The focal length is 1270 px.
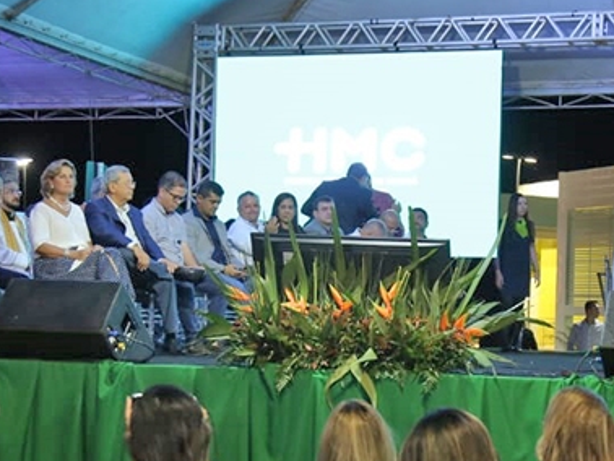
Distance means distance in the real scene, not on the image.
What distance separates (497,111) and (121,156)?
754 cm

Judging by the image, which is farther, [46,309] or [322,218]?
[322,218]

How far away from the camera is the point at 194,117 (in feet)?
38.4

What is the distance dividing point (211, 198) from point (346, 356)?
136 inches

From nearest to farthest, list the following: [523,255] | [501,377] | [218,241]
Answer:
[501,377], [218,241], [523,255]

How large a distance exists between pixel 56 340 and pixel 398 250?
5.24ft

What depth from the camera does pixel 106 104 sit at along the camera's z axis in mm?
13931

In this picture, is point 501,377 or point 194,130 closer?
point 501,377

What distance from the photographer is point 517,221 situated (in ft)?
33.4

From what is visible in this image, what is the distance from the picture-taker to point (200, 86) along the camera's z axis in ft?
38.8

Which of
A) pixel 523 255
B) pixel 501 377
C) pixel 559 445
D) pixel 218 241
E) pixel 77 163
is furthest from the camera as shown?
pixel 77 163

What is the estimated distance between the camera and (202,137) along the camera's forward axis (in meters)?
11.6

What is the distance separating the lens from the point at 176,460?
2915 millimetres

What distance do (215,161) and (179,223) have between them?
3488 mm

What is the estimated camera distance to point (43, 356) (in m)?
5.48

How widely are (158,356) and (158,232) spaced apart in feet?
5.34

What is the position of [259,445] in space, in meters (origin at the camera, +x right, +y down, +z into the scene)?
(-0.19, 0.86, 5.04)

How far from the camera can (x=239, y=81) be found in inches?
453

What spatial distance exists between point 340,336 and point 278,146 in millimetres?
6366

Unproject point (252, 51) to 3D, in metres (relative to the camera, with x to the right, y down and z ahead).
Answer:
(-0.49, -1.61, 11.59)

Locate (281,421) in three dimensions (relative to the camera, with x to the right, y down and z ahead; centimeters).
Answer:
(-10, 75, 500)

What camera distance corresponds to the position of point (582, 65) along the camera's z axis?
11.7 m

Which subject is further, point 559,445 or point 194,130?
point 194,130
